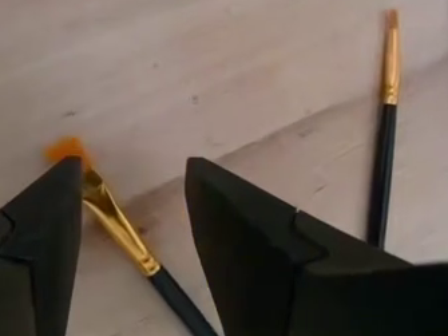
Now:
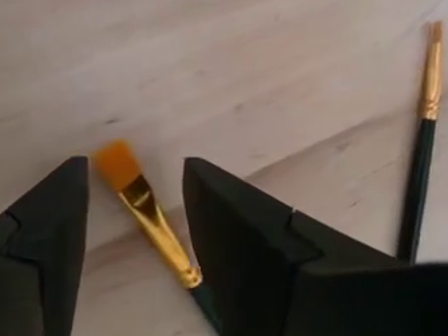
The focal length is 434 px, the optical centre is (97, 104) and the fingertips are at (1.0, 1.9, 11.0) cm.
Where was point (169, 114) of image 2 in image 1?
[127, 106]
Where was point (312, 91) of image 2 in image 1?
[269, 80]
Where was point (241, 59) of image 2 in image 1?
[196, 51]
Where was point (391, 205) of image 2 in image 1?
[357, 189]
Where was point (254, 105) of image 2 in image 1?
[211, 94]
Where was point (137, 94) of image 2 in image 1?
[95, 87]
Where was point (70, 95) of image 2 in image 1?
[29, 90]
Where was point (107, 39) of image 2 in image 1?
[64, 36]
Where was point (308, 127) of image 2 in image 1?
[267, 116]
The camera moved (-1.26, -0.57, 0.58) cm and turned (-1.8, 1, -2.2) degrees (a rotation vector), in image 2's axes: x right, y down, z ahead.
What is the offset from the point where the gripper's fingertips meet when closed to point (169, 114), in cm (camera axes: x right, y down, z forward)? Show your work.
In image 1: (127, 106)
Lens distortion: small
With the camera's turn undone = (127, 106) rotated by (1.8, -1, 2.2) degrees = (120, 93)
Shift in x = 120 - 169 = -49 px
Pixels from centre = 120 - 97 = 23 px
Depth = (focal length · move right - pixels from centre · move ahead) / shift = (434 · (-1.26) - 23 · 0.58) / (-49) = (-546.84 - 13.34) / (-49) = -560.18 / (-49) = 11.4 cm
Right of the camera = (x - centre x) · depth / focal length = (169 - 97) · 11.4 / 434 = 1.9 cm
Down from the camera = (y - centre y) · depth / focal length = (114 - 104) · 11.4 / 434 = 0.3 cm
From the fingertips = (right, down, depth) - fingertips = (1.9, 0.3, 11.4) - (1.0, 1.9, 11.0) = (0.9, -1.6, 0.4) cm
Between the fingers? maybe
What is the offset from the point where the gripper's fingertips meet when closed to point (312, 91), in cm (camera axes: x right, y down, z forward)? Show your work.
In image 1: (269, 80)
Lens distortion: small
With the camera's turn undone = (269, 80) rotated by (1.8, -1, 2.2) degrees = (262, 73)
Shift in x = 262 - 312 = -50 px
Pixels from centre = 262 - 97 = 165 px
Depth = (focal length · move right - pixels from centre · move ahead) / shift = (434 · (-1.26) - 165 · 0.58) / (-50) = (-546.84 - 95.7) / (-50) = -642.54 / (-50) = 12.9 cm
Right of the camera = (x - centre x) · depth / focal length = (312 - 97) · 12.9 / 434 = 6.4 cm
Down from the camera = (y - centre y) · depth / focal length = (91 - 104) · 12.9 / 434 = -0.4 cm
From the fingertips = (right, down, depth) - fingertips = (6.4, -0.4, 12.9) - (1.0, 1.9, 11.0) = (5.4, -2.3, 1.9) cm
Between the fingers? no
